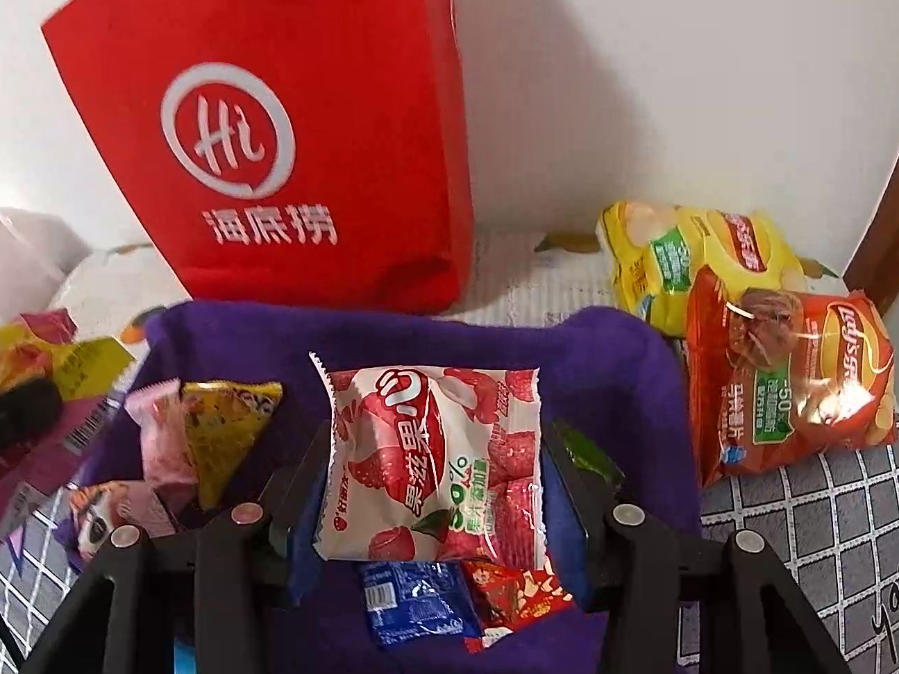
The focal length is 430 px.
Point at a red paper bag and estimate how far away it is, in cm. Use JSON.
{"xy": [262, 78], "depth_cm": 16.1}
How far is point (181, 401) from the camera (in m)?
0.217
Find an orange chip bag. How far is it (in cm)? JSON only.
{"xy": [790, 375], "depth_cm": 17.6}
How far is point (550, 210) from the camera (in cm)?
34.4
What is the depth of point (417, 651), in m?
0.160
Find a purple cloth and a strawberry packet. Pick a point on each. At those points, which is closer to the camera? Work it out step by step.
Purple cloth: at (612, 378), depth ~ 21.8 cm
Strawberry packet: at (435, 463), depth ~ 10.3 cm
Depths: 10.3 < 21.8
Answer: strawberry packet
